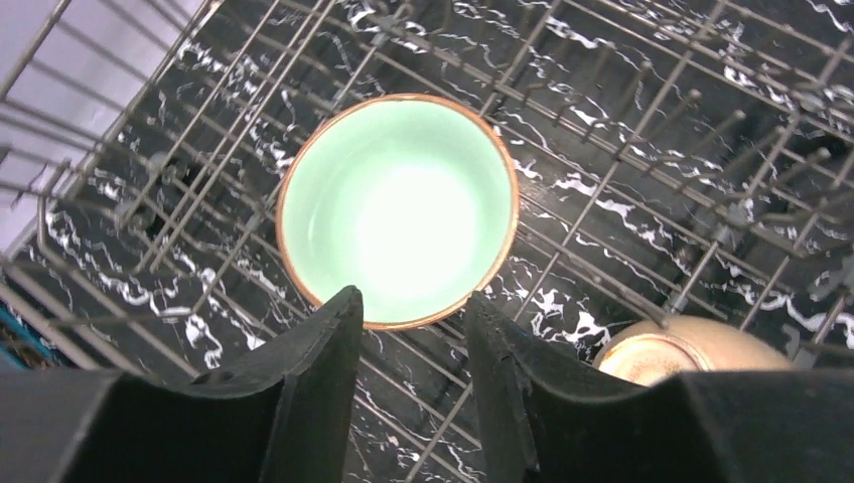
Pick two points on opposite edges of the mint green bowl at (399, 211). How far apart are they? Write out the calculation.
Actual span ≈ 11.9 cm
Edges: (293, 164), (505, 256)
Span in pixels = √((505 − 293)² + (256 − 164)²) = 231 px
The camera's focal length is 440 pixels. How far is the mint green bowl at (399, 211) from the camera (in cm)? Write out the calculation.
Distance = focal length × actual span ÷ span in pixels = 440 × 11.9 ÷ 231 = 22.7 cm
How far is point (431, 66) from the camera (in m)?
0.397
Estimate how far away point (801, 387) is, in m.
0.033
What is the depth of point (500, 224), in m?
0.204
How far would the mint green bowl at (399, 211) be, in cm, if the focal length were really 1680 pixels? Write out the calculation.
Distance = focal length × actual span ÷ span in pixels = 1680 × 11.9 ÷ 231 = 86.5 cm
